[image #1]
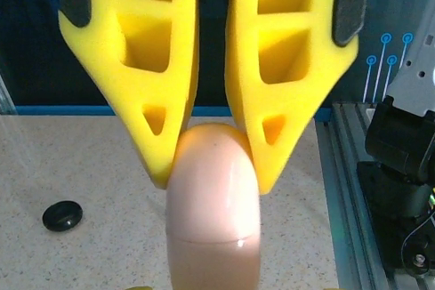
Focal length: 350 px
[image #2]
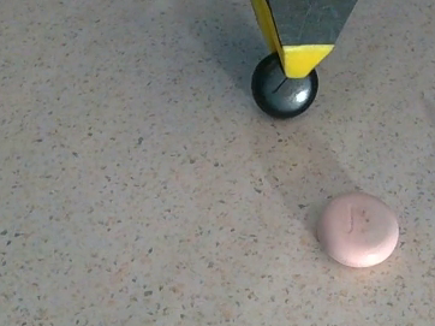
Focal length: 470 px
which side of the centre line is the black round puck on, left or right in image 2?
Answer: right
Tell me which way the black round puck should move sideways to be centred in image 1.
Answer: right
